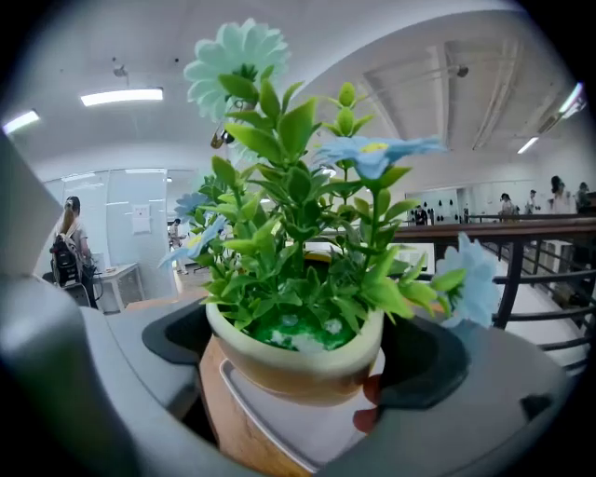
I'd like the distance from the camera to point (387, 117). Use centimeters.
270 centimeters, roughly.
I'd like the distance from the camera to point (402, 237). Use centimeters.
60 centimeters, roughly.
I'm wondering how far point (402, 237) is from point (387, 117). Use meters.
About 4.25 meters.
